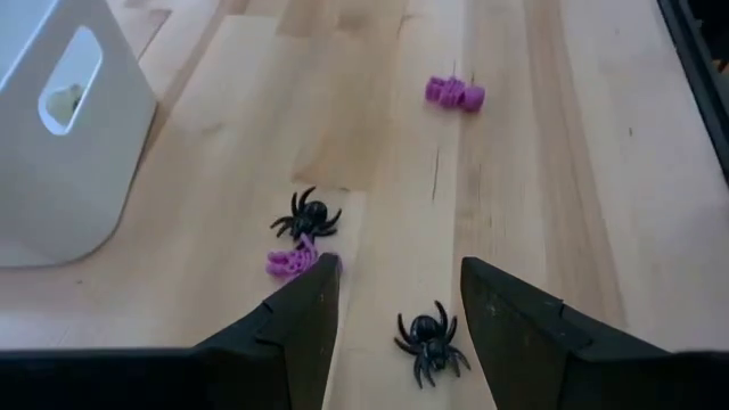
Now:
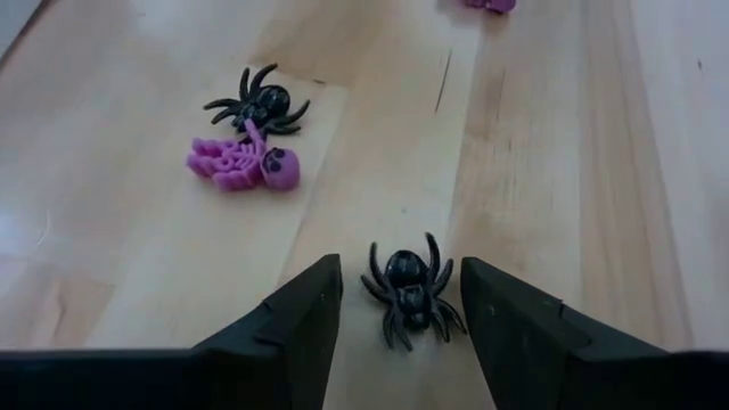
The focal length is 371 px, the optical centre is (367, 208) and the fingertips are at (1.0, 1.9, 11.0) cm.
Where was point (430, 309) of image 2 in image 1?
[445, 355]
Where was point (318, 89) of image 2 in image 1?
[344, 195]
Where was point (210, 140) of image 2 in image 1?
[279, 252]
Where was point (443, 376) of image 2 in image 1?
[461, 403]
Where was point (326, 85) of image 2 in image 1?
[350, 192]
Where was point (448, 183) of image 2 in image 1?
[447, 260]
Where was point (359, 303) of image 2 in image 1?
[394, 355]
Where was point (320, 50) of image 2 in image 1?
[341, 163]
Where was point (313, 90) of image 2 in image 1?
[341, 196]
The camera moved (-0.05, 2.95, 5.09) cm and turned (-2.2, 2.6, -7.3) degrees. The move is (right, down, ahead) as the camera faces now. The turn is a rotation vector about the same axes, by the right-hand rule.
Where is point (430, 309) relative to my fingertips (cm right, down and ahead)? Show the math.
In image 1: (445, 355)
Lens distortion: small
Without the rotation = (445, 355) rotated by (2.2, -2.6, 7.3) degrees = (409, 345)
Disparity in y = 345 - 309 = 36 px
Pixels from centre = 345 - 208 = 137 px
Depth = (focal length * move down - pixels from centre * move ahead) / disparity = (371 * 2.95 - 137 * 5.09) / 36 = (1094.45 - 697.33) / 36 = 397.12 / 36 = 11.0 cm
Right of the camera = (x - centre x) * depth / focal length = (430 - 367) * 11.0 / 371 = 1.9 cm
Down from the camera = (y - centre y) * depth / focal length = (309 - 208) * 11.0 / 371 = 3.0 cm
Offset = (right, down, depth) - fingertips = (1.9, 3.0, 11.0) - (1.0, 1.9, 11.0) = (0.9, 1.1, 0.0) cm
If I closed now, would that point be between the fingertips? maybe
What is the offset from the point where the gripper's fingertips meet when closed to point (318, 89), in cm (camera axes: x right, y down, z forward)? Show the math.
In image 1: (344, 195)
Lens distortion: small
Without the rotation = (344, 195) rotated by (2.2, -2.6, 7.3) degrees = (330, 177)
Disparity in y = 177 - 89 = 88 px
Pixels from centre = 177 - 208 = -31 px
Depth = (focal length * move down - pixels from centre * move ahead) / disparity = (371 * 2.95 - (-31) * 5.09) / 88 = (1094.45 - (-157.79)) / 88 = 1252.24 / 88 = 14.2 cm
Right of the camera = (x - centre x) * depth / focal length = (318 - 367) * 14.2 / 371 = -1.9 cm
Down from the camera = (y - centre y) * depth / focal length = (89 - 208) * 14.2 / 371 = -4.6 cm
Offset = (right, down, depth) - fingertips = (-1.9, -4.6, 14.2) - (1.0, 1.9, 11.0) = (-2.9, -6.5, 3.2) cm
If I closed now, would that point be between the fingertips? no
